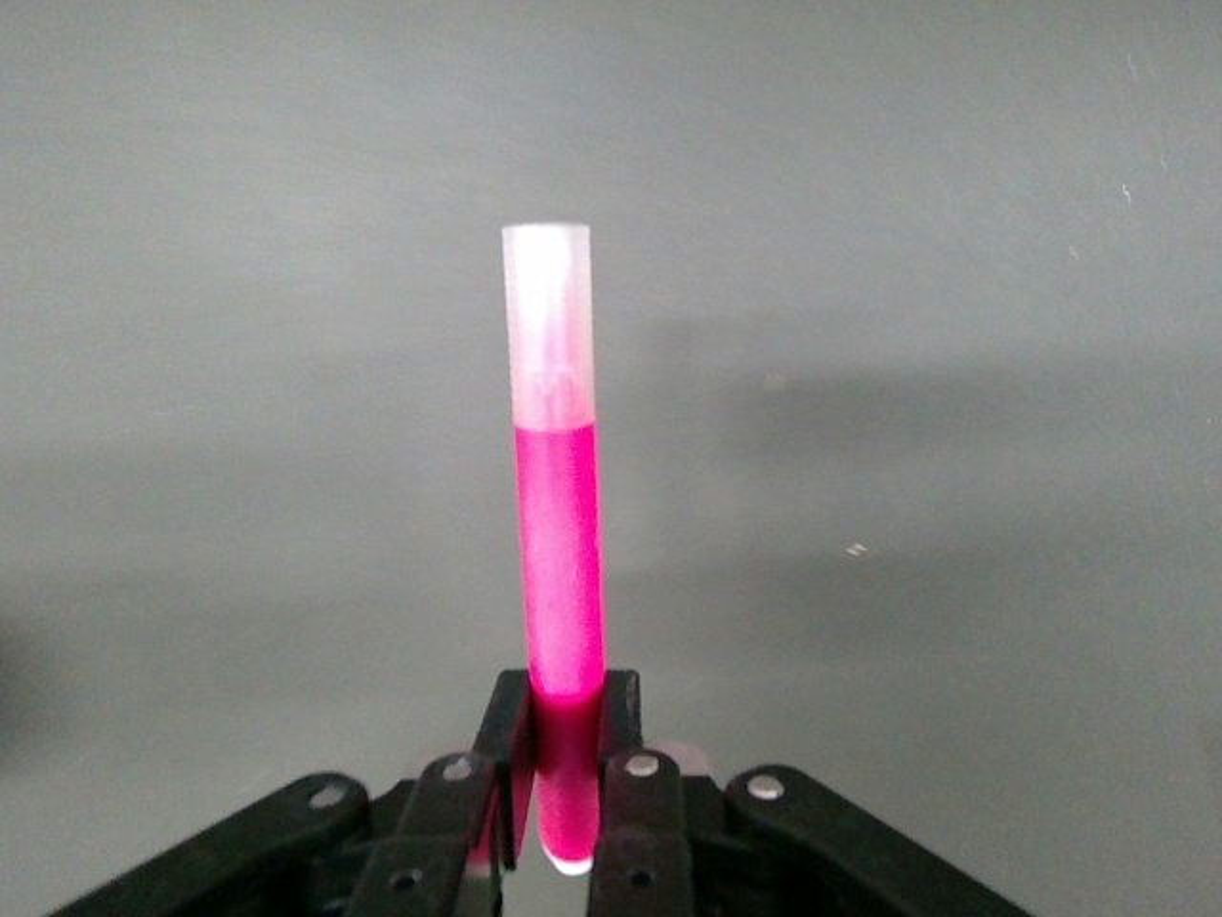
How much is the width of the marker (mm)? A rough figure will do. 16 mm
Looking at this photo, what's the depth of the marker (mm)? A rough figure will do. 138 mm
